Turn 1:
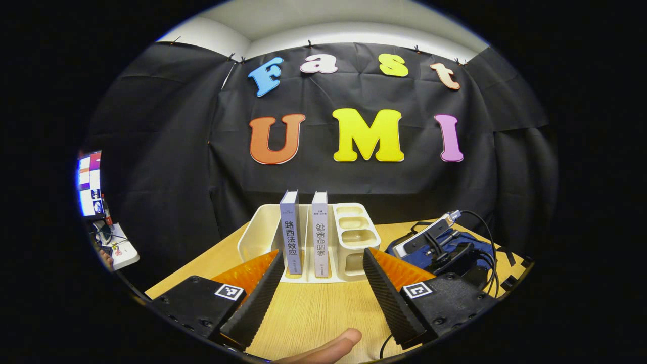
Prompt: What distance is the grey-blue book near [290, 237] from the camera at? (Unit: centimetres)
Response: 32.9 cm.

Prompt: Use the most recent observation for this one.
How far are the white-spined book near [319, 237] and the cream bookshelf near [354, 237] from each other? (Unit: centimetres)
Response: 11.0 cm.

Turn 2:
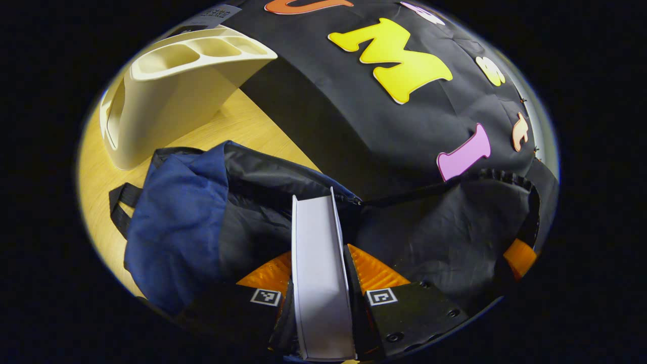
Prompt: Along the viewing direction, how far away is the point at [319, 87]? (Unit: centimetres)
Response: 36.2 cm.

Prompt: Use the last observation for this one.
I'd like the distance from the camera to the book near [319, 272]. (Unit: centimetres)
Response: 9.9 cm.

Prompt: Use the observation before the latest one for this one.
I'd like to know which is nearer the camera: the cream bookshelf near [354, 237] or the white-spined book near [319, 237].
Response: The white-spined book.

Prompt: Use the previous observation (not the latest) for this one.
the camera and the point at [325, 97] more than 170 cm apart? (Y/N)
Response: N.

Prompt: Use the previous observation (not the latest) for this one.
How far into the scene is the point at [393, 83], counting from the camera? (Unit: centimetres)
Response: 63.9 cm.

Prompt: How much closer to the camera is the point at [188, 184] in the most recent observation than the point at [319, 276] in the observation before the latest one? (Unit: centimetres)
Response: 24.0 cm.

